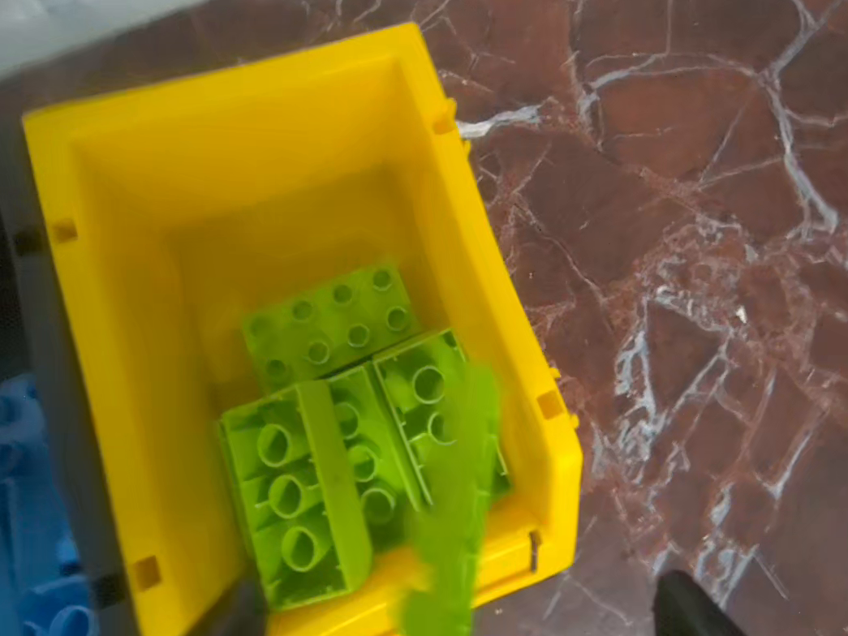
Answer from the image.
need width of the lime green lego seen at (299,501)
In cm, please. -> Approx. 4.0 cm.
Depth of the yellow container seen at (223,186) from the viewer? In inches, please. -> Approx. 8.2 in.
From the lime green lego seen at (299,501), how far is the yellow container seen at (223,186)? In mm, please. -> Approx. 113 mm.
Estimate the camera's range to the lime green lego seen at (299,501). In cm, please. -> Approx. 18.7 cm.
